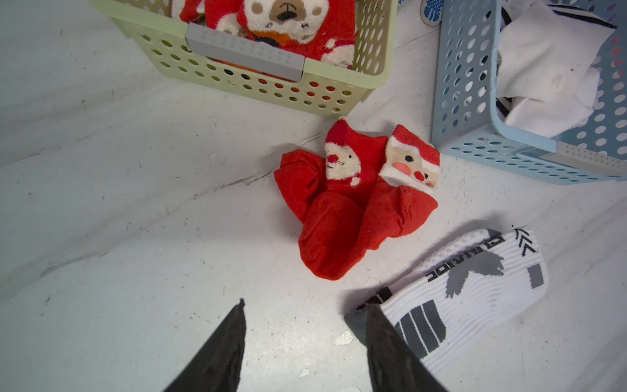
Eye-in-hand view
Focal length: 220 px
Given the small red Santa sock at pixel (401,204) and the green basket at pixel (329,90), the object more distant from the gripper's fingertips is the green basket.
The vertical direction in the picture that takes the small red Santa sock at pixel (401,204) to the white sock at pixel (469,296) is down.
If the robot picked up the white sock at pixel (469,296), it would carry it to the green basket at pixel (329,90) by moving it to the left in the frame.
